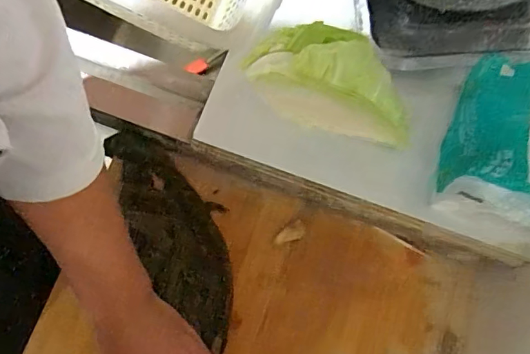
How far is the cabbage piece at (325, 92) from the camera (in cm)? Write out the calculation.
Edge pixels: (243, 65), (406, 111)
Real size: about 13.1 cm
Apparent size = sqrt((406 - 243)^2 + (111 - 65)^2) = 169 px
Focal length: about 470 px
Distance = focal length * real size / apparent size = 470 * 13.1 / 169 = 36.4 cm
